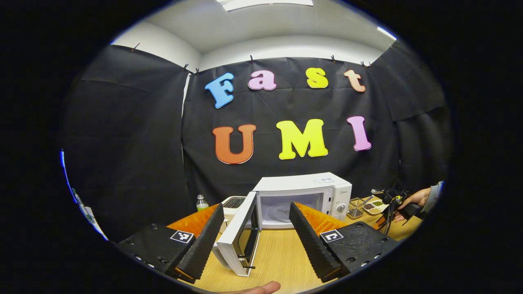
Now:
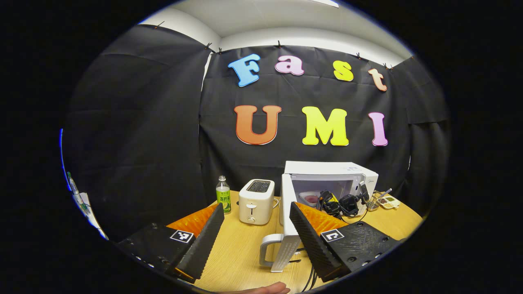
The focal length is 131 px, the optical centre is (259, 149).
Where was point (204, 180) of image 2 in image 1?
[192, 198]
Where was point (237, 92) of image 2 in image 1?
[214, 113]
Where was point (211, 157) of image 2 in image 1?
[196, 177]
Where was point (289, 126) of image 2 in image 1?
[265, 143]
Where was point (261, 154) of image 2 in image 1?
[240, 172]
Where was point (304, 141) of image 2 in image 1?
[280, 156]
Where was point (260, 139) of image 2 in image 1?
[238, 158]
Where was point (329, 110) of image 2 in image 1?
[304, 122]
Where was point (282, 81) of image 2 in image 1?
[256, 98]
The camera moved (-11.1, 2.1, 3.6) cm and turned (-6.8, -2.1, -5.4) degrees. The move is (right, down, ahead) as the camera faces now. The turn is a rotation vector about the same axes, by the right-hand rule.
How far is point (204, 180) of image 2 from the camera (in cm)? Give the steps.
In image 1: (192, 198)
Lens distortion: too large to triangulate
Depth ≈ 87.3 cm
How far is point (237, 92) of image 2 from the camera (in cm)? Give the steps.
In image 1: (214, 113)
Lens distortion: too large to triangulate
Depth ≈ 81.1 cm
